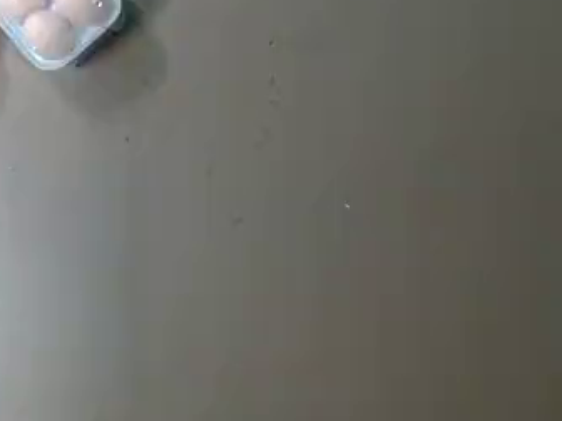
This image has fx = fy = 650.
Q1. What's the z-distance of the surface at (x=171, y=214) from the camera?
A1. It's 611 millimetres away.

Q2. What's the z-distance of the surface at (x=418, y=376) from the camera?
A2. It's 622 millimetres away.

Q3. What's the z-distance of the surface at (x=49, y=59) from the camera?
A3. It's 566 millimetres away.

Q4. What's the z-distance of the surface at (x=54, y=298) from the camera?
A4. It's 610 millimetres away.

